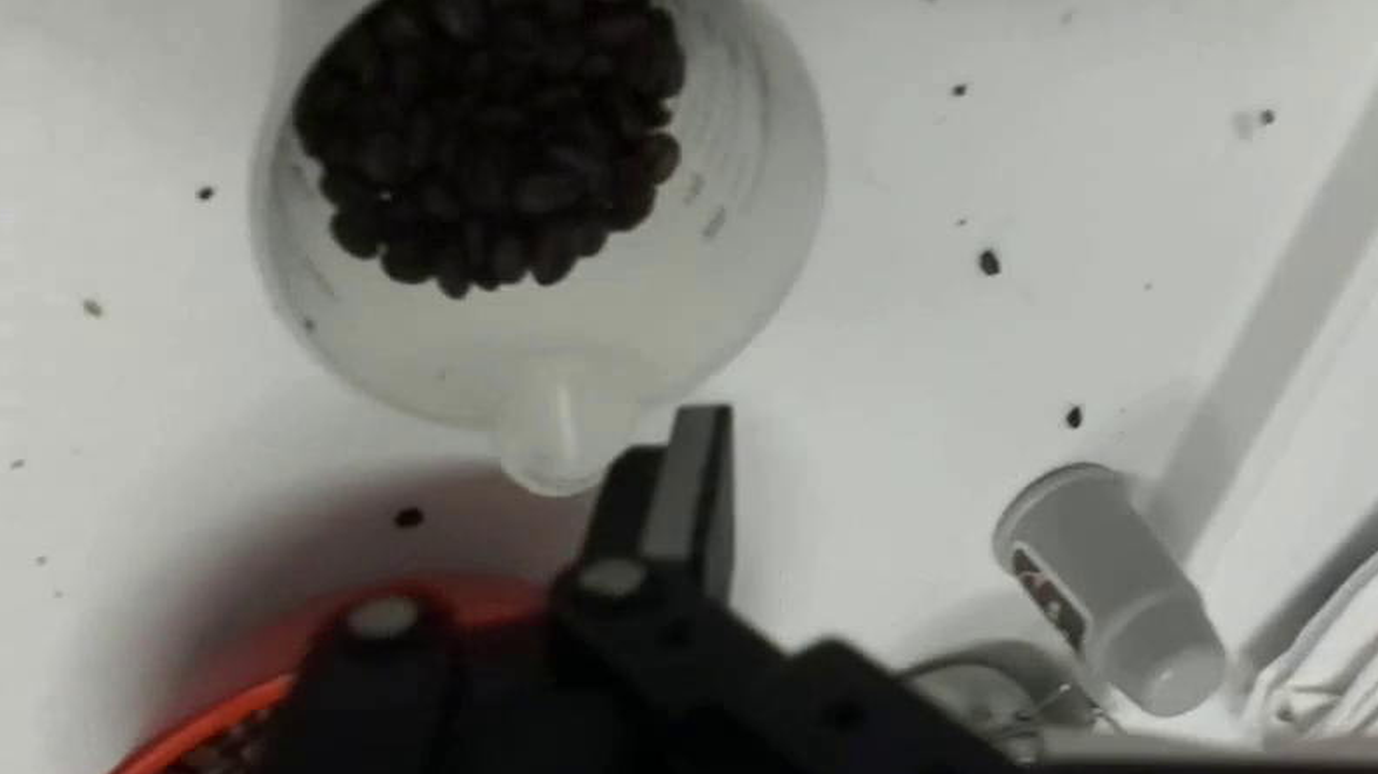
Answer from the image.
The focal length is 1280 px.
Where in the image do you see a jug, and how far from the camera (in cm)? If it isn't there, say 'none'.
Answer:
(750, 150), 21 cm
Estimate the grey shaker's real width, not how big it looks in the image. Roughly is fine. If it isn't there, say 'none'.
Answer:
About 4 cm
